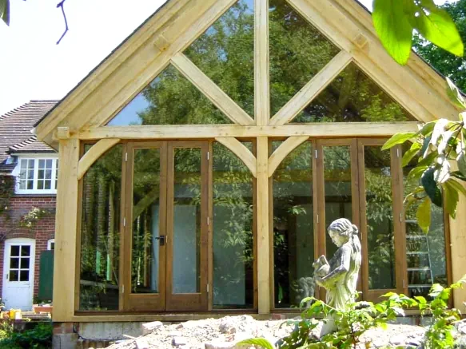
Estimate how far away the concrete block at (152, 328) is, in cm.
914.1
